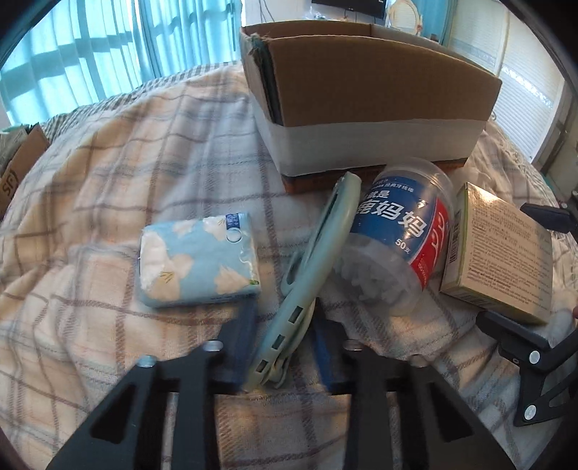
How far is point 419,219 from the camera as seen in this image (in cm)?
9.2

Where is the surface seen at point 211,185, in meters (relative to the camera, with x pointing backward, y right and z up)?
(-0.170, -0.056, 0.050)

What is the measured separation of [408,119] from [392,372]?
13.3cm

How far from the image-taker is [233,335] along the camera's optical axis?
8.7 cm

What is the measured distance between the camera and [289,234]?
0.149 m

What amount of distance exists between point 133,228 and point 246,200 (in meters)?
0.093

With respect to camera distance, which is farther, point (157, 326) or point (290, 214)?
point (290, 214)

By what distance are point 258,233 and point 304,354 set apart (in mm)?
82

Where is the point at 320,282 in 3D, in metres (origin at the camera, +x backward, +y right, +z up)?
(-0.090, 0.017, -0.015)

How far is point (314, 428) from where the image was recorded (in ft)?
0.280

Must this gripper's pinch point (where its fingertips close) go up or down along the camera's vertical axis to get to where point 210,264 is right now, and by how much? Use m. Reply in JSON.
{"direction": "up", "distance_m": 0.026}

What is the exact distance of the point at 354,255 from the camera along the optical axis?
3.80 inches

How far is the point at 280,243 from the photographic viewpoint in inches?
5.76

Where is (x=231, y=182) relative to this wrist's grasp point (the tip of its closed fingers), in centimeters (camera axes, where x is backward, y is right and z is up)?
(-4.1, -4.0, 8.7)

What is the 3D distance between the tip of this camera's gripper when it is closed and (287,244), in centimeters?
4.0

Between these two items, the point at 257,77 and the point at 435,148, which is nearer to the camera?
the point at 257,77

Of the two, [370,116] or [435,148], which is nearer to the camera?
[370,116]

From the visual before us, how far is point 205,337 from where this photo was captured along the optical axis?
0.374 ft

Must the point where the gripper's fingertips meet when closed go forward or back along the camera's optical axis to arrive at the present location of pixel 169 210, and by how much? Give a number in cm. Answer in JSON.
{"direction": "forward", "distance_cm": 2.7}

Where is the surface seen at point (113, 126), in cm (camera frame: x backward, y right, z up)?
(-17.3, -19.2, 13.9)

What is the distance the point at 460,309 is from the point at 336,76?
148 millimetres

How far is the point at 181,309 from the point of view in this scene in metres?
0.120

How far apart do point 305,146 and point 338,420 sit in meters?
0.153

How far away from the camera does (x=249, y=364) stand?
0.088 meters
